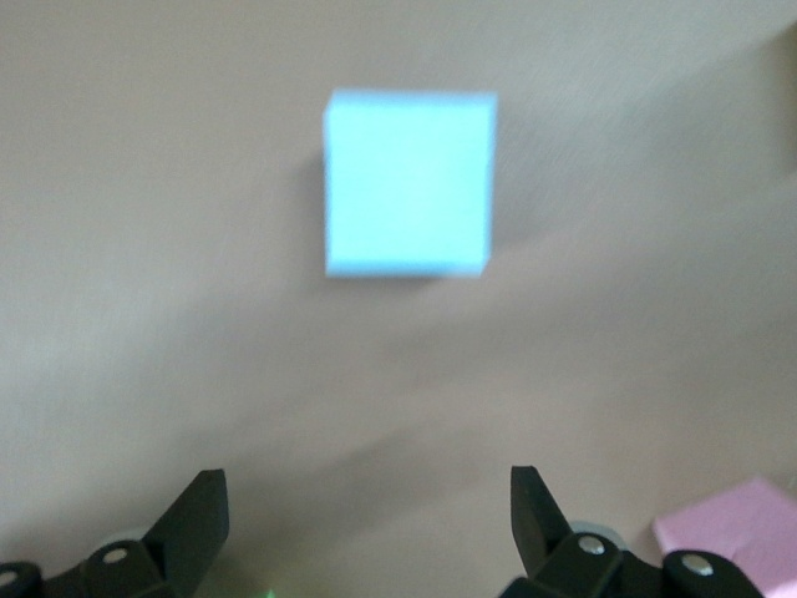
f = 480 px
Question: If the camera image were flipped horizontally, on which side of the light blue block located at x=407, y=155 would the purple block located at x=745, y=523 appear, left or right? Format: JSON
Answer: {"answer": "left"}

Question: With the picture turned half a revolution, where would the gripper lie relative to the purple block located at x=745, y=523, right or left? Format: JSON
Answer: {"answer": "right"}

